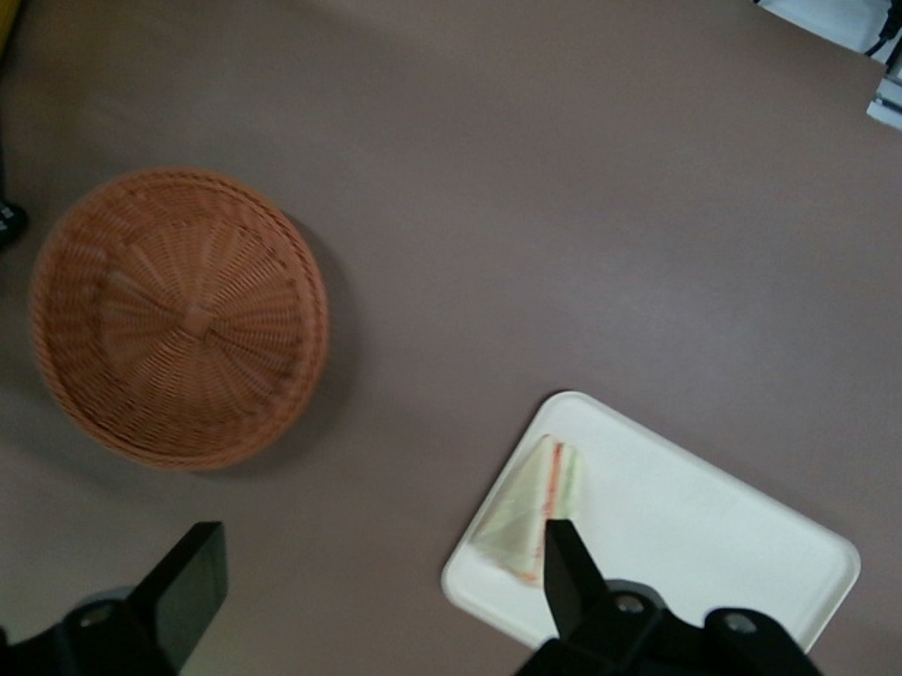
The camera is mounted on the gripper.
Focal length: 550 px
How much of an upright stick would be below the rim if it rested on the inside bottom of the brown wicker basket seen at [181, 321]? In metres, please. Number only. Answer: 0.04
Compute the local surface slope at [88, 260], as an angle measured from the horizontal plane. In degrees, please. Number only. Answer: 54
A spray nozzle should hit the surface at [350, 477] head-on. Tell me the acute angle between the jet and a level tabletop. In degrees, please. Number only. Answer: 90
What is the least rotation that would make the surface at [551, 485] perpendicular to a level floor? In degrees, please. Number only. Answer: 89
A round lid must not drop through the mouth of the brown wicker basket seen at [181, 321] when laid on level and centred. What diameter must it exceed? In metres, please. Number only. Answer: 0.28
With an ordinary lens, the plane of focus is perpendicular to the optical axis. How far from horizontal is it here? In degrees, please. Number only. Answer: 4
